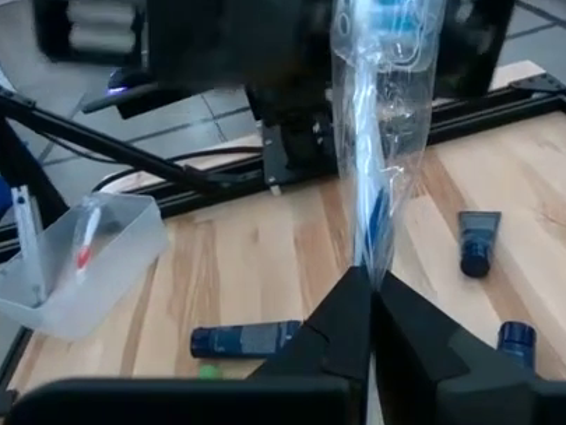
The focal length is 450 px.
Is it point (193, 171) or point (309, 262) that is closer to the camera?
point (309, 262)

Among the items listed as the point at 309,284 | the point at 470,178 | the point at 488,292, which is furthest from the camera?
the point at 470,178

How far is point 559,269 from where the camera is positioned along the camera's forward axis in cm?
40.9

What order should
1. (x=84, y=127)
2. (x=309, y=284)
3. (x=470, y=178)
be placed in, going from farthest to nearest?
(x=84, y=127) > (x=470, y=178) > (x=309, y=284)

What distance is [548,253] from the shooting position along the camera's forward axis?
42.8cm

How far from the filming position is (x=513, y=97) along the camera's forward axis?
0.640 meters

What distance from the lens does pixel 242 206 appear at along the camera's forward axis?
0.644 m

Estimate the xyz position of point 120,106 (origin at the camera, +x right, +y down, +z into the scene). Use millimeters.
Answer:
(-334, -220, 979)

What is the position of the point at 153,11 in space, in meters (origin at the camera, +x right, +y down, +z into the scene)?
(-0.040, -0.062, 0.144)

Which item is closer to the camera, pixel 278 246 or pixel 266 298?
pixel 266 298

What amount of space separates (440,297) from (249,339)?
188 millimetres

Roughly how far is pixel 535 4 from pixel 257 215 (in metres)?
3.620

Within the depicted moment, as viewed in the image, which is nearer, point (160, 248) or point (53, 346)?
point (53, 346)

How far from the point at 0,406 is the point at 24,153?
0.303m

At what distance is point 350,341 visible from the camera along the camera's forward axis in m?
0.068

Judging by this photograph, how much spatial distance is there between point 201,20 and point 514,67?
74.7cm

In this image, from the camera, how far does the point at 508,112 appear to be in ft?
2.014

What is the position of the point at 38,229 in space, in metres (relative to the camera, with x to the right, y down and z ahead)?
(-0.311, 0.022, 0.614)

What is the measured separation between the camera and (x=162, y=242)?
608mm

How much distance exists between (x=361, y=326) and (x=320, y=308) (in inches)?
0.39

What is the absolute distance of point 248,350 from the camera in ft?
1.407

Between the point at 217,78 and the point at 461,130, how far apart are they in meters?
0.552

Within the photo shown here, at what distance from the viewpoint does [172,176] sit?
0.634 meters
